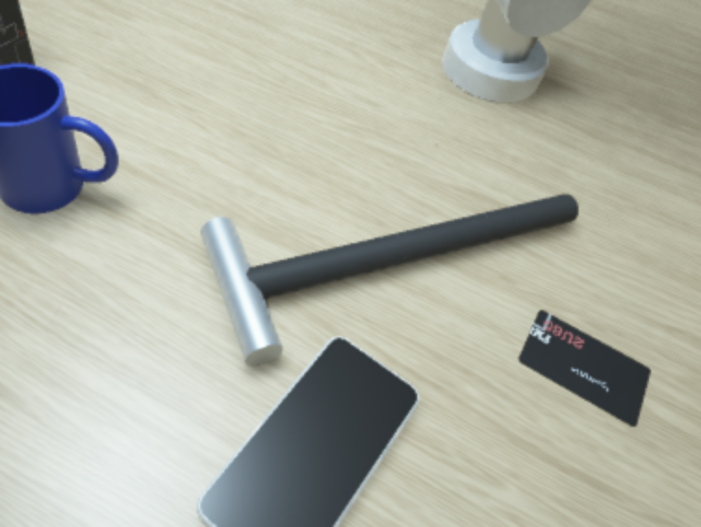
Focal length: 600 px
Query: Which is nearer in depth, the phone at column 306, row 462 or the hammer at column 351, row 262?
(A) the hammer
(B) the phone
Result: B
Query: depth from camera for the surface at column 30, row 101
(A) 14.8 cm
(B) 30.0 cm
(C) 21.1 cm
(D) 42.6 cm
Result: D
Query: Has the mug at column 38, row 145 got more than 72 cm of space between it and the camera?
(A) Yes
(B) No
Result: B
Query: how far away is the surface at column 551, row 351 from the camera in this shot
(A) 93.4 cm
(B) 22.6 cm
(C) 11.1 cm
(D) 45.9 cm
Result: D
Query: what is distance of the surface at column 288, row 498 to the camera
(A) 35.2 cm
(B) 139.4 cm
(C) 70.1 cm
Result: A
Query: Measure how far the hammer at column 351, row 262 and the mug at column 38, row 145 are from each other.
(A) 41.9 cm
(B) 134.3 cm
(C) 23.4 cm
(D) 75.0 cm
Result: C
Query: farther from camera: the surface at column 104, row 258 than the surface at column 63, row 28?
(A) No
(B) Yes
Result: A
